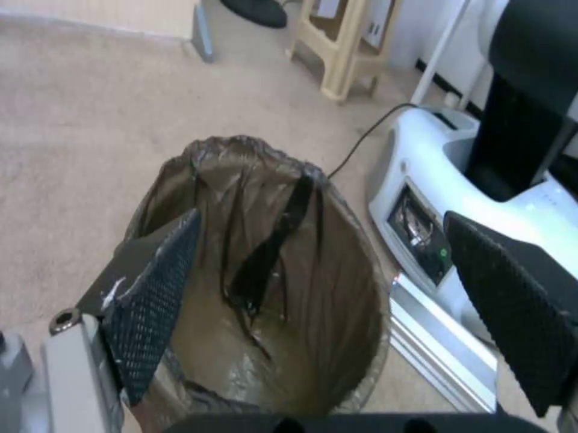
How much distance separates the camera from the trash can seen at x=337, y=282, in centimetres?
36.9
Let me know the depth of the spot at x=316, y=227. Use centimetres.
37.1
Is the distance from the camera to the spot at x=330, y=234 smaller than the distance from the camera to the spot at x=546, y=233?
yep
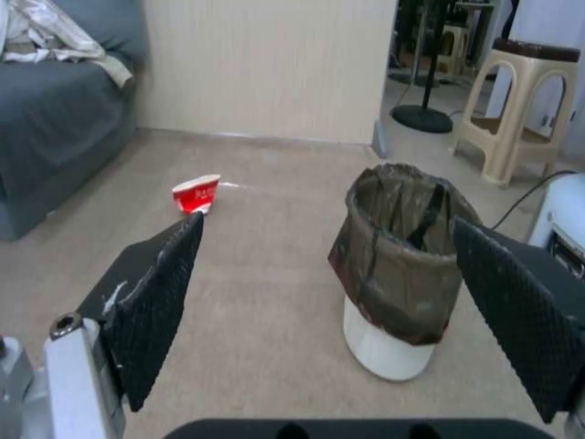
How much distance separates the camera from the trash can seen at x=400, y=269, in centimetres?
46.5
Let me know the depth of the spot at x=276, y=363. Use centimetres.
57.4
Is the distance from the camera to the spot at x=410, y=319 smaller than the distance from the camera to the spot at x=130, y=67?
yep
